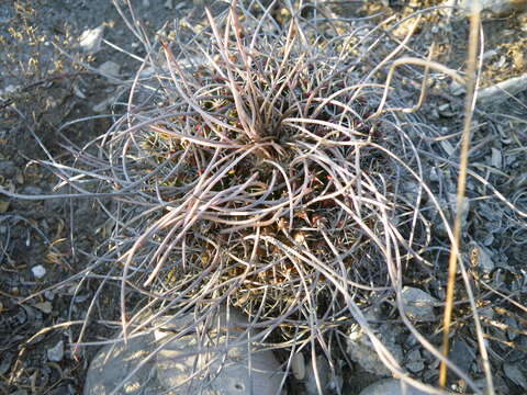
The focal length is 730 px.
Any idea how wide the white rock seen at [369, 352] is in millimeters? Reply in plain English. 33 mm or so.
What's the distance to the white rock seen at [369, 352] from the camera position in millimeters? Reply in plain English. 422 mm.
